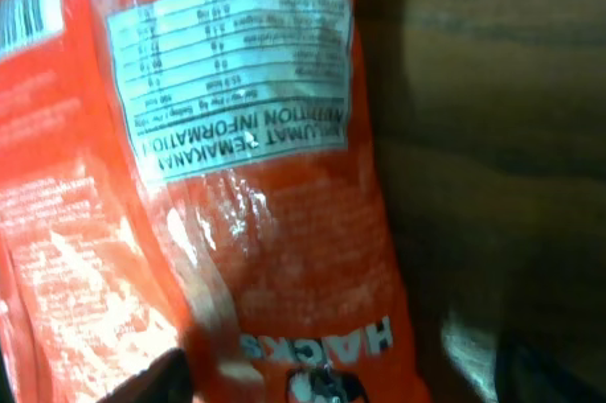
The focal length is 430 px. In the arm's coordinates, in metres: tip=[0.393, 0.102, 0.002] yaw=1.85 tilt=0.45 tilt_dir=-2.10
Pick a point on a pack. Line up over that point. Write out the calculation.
Pack: at (166, 115)
Where the gripper would land: (332, 381)
Error right in the image ≈ -0.024 m
Error up in the image ≈ 0.056 m
Image right, in the arm's axes = (cos(yaw), sin(yaw)) = (cos(1.85), sin(1.85)) = (-0.276, 0.961)
Image up, in the arm's axes = (-sin(yaw), cos(yaw)) = (-0.961, -0.276)
Move = error right × image right + error up × image up = -0.024 × (-0.276, 0.961) + 0.056 × (-0.961, -0.276) = (-0.047, -0.039) m
New position = tip + move = (0.393, 0.102) + (-0.047, -0.039) = (0.346, 0.063) m
Distance to move = √((-0.047)² + (-0.039)²) = 0.061 m
Lined up already (within 0.02 m)? 0.061 ≥ 0.02, so no
